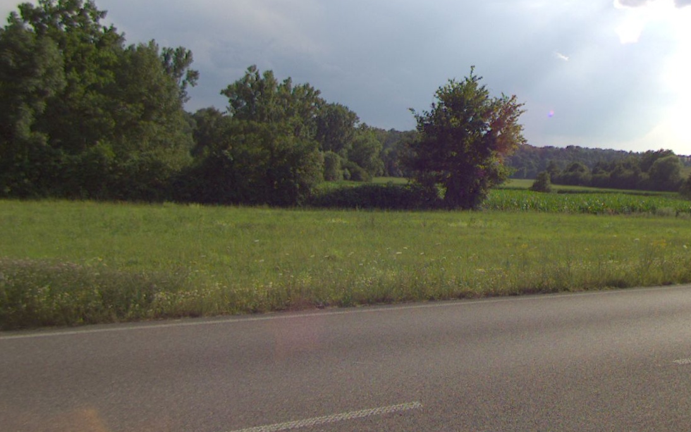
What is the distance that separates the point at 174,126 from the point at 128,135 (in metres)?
5.43

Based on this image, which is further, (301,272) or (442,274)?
(442,274)

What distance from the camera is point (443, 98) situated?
41.5 metres

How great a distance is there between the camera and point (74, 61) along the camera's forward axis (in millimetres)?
51604

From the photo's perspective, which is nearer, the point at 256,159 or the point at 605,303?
the point at 605,303

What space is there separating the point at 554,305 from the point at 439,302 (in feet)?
5.32

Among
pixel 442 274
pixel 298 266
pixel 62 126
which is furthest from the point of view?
pixel 62 126

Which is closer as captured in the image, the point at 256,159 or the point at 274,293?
the point at 274,293

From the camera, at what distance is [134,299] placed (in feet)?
27.0

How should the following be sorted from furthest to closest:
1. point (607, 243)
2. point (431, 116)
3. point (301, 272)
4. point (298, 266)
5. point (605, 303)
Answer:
point (431, 116)
point (607, 243)
point (298, 266)
point (301, 272)
point (605, 303)

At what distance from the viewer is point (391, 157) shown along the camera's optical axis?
45.5 metres

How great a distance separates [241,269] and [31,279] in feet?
11.2

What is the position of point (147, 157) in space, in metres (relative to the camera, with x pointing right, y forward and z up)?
(-11.53, 39.11, 3.38)

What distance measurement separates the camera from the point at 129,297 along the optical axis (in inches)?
320

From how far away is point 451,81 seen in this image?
4377 centimetres

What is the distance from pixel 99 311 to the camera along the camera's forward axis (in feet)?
25.8

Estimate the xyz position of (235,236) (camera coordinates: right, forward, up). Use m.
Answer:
(-2.55, 15.34, -0.47)

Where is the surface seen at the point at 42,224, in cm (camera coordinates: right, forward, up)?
(-763, 1729, -21)

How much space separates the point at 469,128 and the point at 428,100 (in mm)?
3452

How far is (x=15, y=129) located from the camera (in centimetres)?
3674

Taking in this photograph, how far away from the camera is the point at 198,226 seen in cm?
1797

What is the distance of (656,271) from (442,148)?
33.6 metres

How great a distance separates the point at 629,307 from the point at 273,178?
32630 mm
